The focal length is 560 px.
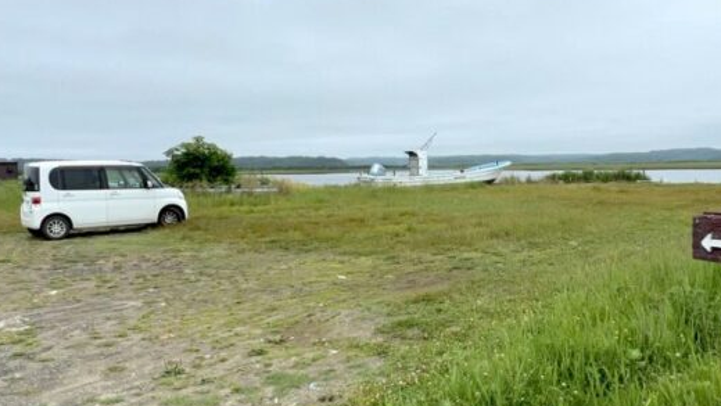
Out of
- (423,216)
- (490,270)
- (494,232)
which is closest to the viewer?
(490,270)

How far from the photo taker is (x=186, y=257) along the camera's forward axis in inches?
412

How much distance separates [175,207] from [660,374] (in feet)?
46.4

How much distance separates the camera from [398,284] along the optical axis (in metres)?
7.36

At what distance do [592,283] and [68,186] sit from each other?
11914mm

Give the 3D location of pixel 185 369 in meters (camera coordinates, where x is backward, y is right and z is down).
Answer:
(-4.58, -1.29, 1.28)

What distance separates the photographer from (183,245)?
11.9 meters

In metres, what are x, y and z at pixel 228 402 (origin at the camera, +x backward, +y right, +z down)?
(-3.86, -0.82, 1.31)

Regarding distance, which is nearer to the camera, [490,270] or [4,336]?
[4,336]

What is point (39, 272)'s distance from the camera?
944 cm

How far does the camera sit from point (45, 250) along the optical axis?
39.1 ft

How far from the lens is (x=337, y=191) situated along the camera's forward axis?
28.2 meters

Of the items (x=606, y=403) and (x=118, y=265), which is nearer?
(x=606, y=403)

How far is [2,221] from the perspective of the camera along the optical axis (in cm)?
1818

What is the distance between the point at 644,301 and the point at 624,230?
863 centimetres

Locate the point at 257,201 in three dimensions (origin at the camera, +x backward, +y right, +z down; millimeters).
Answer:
(-23056, -3823, -25)

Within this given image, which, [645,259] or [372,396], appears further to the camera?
[645,259]

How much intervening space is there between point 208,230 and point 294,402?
11056 millimetres

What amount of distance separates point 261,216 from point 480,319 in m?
13.4

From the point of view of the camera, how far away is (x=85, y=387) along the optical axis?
4387 mm

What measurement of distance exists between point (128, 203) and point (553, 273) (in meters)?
10.8

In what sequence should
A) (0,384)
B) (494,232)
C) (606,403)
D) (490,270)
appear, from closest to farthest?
(606,403) < (0,384) < (490,270) < (494,232)

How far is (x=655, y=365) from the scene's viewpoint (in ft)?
10.4
